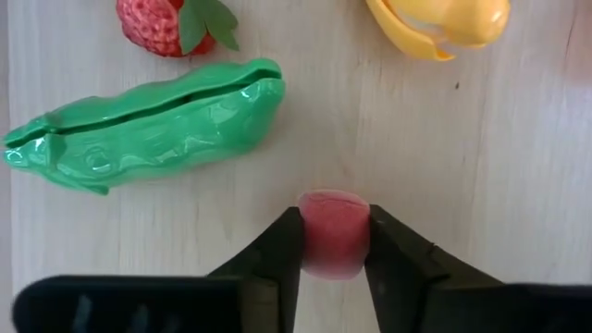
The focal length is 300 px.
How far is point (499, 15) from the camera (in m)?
0.069
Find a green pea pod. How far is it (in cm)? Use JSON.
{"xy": [181, 123], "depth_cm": 8.5}
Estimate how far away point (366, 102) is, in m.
0.109
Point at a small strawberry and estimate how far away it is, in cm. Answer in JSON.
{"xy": [176, 27], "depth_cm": 8.9}
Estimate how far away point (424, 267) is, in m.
0.063
